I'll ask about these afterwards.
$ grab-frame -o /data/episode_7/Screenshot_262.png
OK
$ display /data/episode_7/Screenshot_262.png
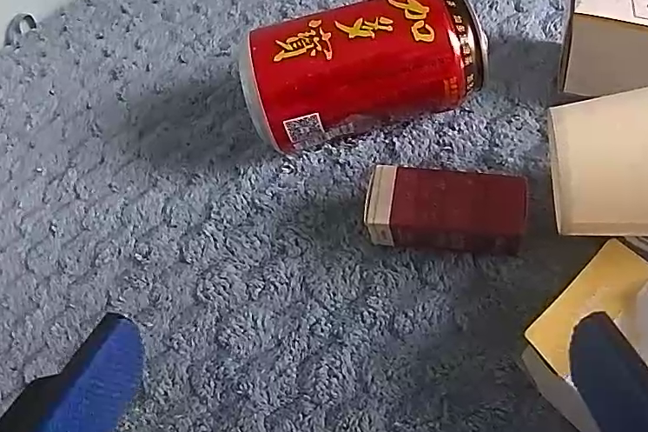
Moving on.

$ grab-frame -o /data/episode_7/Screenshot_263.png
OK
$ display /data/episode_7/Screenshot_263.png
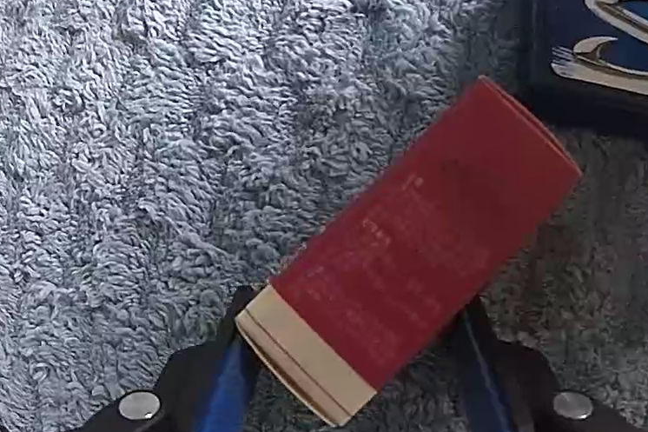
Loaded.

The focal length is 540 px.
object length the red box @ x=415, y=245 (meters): 0.068
